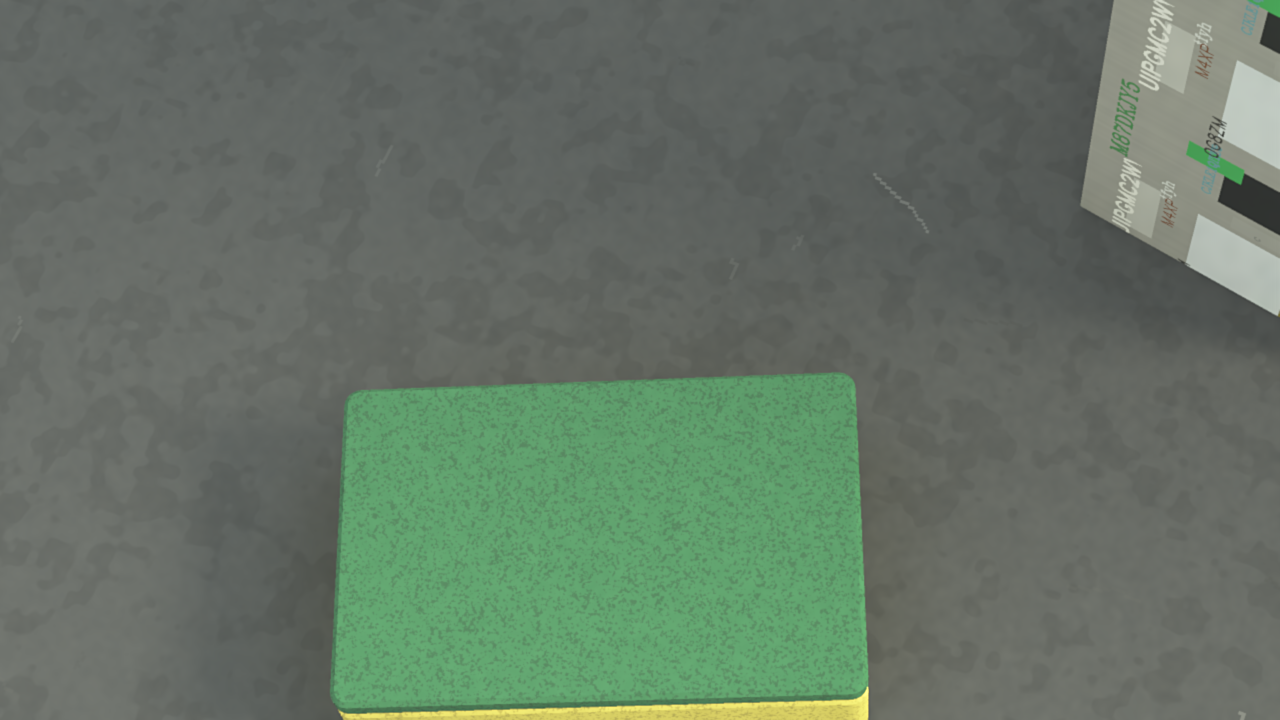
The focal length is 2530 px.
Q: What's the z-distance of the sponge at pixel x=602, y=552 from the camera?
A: 527 mm
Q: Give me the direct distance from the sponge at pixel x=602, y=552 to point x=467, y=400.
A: 46 mm
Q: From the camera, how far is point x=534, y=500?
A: 534 mm
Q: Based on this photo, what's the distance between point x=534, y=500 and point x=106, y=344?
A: 122 mm
